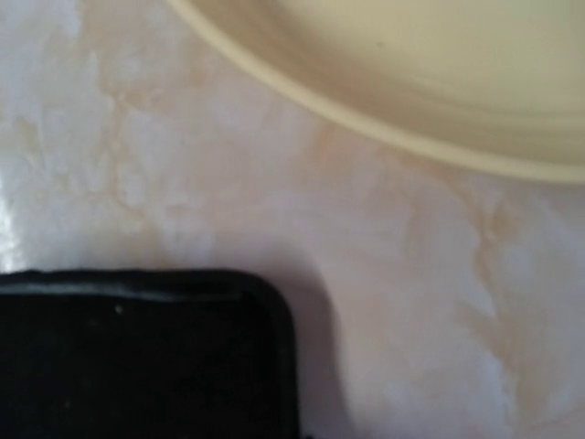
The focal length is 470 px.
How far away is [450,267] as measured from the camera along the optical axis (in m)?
0.101

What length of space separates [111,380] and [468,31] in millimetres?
120

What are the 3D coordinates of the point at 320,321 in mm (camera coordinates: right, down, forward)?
(7, 23, 103)

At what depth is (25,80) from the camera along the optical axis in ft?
0.396

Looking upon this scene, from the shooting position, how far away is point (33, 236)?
11.4cm

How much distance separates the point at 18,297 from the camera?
11.2cm

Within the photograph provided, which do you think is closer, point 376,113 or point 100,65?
point 376,113

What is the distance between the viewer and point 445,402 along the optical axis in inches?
3.83

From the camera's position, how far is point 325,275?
4.10 inches

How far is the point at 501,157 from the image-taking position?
0.244ft

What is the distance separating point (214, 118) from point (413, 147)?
0.178ft

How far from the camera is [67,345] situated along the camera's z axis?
0.109 metres

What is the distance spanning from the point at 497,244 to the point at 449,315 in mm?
20

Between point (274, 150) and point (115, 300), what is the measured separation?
0.175ft

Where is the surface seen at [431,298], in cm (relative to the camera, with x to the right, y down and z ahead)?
(3.2, 1.8, 10.0)

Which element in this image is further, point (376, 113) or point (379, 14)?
point (379, 14)

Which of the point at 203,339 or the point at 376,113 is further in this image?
the point at 203,339

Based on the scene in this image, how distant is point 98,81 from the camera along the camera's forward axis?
0.385 ft

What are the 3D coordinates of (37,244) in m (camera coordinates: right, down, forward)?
(-0.066, 0.007, 0.114)

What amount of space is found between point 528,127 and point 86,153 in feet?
0.351
